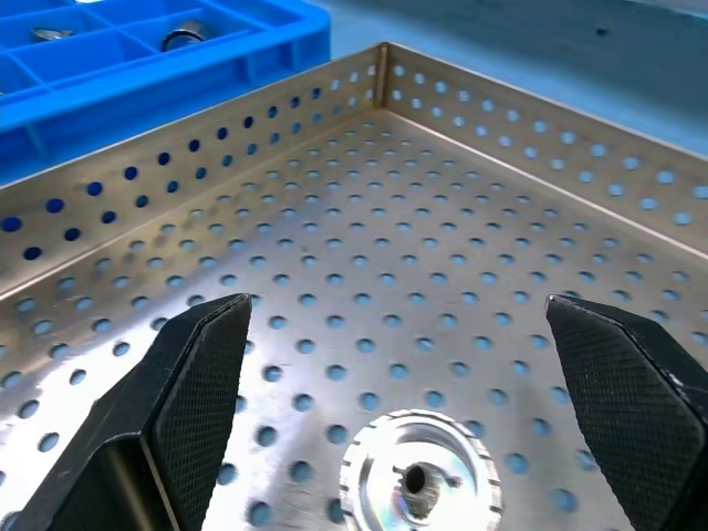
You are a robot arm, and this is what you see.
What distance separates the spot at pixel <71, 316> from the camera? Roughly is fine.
16 cm
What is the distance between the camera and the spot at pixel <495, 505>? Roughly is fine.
11 cm
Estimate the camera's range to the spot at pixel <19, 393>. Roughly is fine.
14 cm
